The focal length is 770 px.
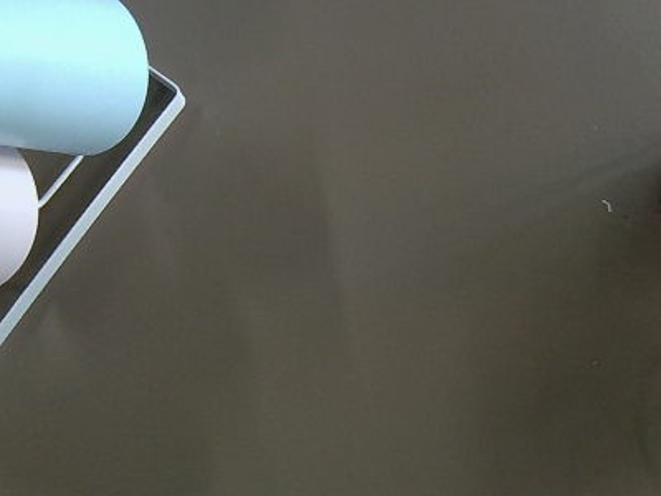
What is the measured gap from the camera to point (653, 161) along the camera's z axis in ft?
1.406

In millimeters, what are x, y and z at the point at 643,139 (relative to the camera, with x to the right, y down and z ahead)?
(178, -62, 431)

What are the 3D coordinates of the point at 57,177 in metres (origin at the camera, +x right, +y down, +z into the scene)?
(-0.155, -0.040, 0.447)

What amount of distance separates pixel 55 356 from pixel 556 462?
27.7 centimetres

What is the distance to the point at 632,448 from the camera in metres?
0.399

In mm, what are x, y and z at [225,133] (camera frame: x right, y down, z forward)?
(-60, -66, 448)

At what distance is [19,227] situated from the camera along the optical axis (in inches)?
13.42

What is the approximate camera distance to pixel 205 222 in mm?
438

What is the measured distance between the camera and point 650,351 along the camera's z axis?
40.8cm

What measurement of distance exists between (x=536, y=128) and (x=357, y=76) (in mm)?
107

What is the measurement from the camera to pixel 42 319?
43.4cm

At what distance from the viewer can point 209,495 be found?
409 millimetres

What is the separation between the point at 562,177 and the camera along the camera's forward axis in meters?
0.430

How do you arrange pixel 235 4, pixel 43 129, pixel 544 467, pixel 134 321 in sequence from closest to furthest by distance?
pixel 43 129, pixel 544 467, pixel 134 321, pixel 235 4

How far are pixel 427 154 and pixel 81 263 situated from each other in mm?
204

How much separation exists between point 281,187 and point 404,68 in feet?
0.327

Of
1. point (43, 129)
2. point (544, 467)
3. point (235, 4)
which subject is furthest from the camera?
point (235, 4)

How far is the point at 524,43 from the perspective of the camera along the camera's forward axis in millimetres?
447

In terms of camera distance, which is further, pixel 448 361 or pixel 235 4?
pixel 235 4

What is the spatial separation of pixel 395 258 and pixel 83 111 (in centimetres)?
18.1

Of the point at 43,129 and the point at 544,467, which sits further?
the point at 544,467

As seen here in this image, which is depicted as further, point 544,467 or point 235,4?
point 235,4

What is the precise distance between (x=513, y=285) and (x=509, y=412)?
0.227 ft
